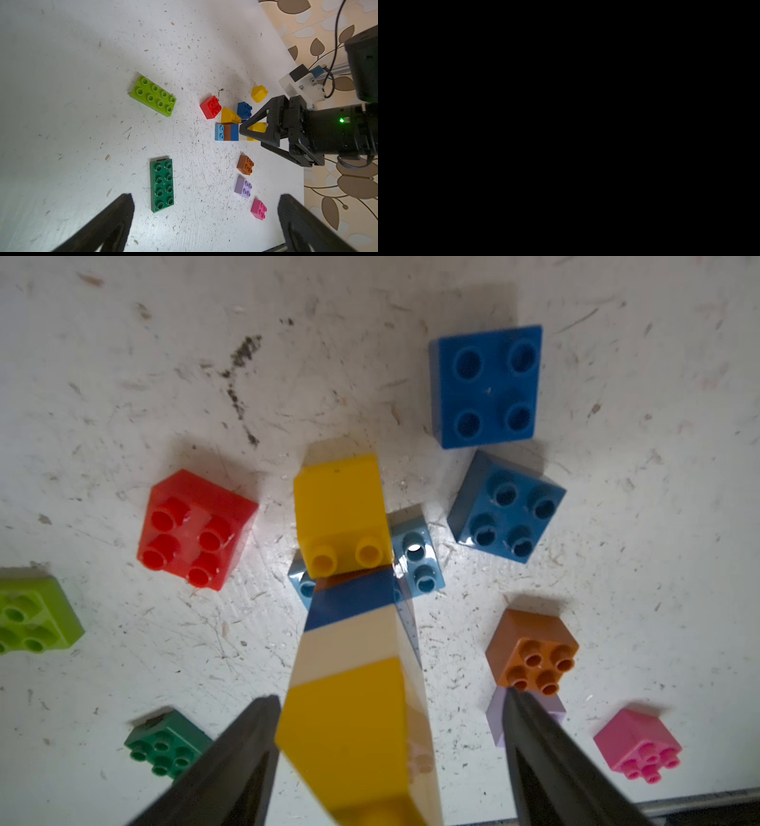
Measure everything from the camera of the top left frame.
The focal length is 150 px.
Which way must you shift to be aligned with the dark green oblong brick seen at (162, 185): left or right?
left
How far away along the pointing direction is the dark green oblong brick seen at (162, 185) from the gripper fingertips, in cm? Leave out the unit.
9.0
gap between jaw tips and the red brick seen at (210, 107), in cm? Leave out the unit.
20.0
